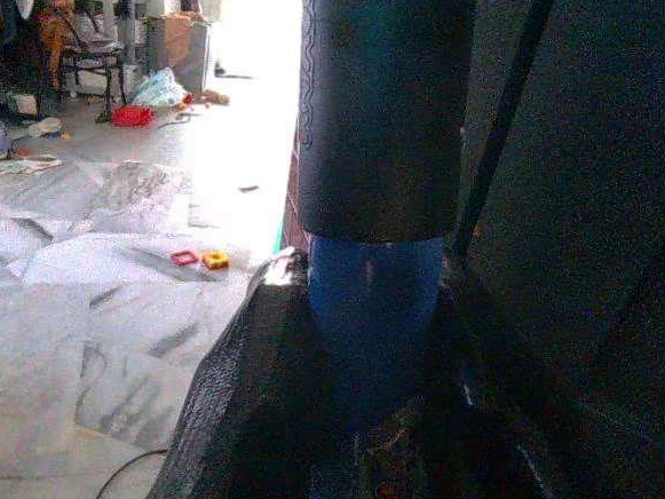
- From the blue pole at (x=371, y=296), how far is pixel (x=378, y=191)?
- about 1.5 centimeters
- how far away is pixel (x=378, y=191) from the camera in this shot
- about 6.1 centimeters
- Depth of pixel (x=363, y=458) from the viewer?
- about 7.3 centimeters
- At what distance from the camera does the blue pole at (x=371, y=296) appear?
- about 6.5 centimeters
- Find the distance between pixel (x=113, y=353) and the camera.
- about 115.7 centimeters
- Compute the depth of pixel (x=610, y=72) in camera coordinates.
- about 30.1 centimeters
